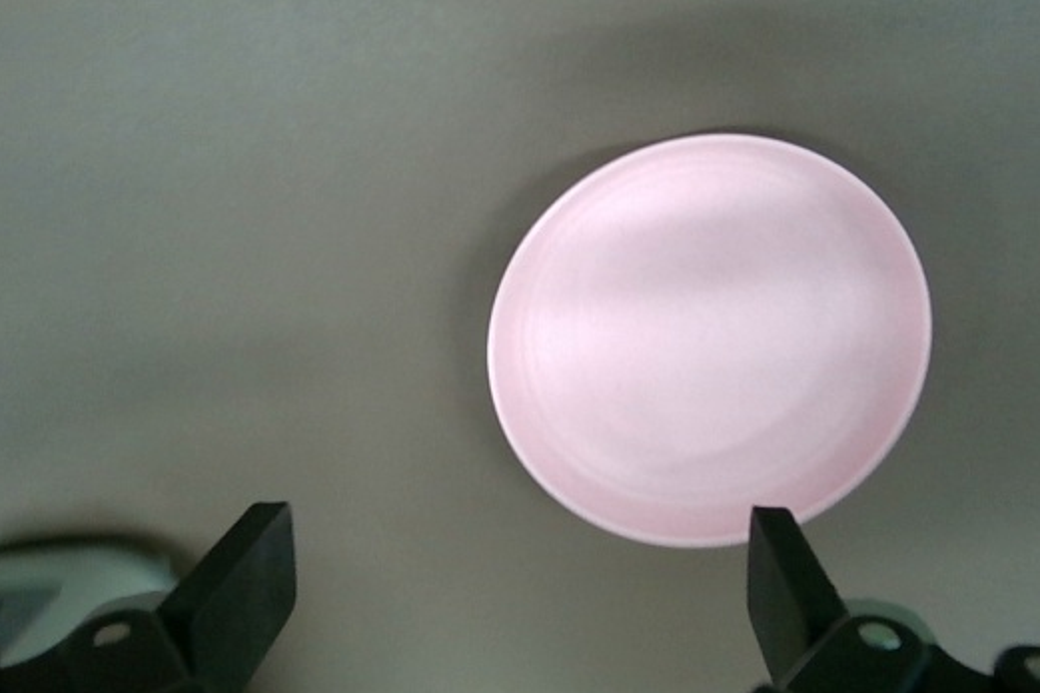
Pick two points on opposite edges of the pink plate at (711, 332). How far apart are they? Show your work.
Real size ≈ 20.2 cm
Opposite edges: (500, 413), (919, 264)
Apparent size = sqrt((919 - 500)^2 + (413 - 264)^2) = 445 px
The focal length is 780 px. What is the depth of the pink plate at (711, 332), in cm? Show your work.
Distance from the camera = focal length * real size / apparent size = 780 * 20.2 / 445 = 35.4 cm
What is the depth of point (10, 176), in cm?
34.6
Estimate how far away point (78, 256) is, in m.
0.36
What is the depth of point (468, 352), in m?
0.37
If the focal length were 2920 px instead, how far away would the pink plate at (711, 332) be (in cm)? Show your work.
Distance from the camera = focal length * real size / apparent size = 2920 * 20.2 / 445 = 132.5 cm
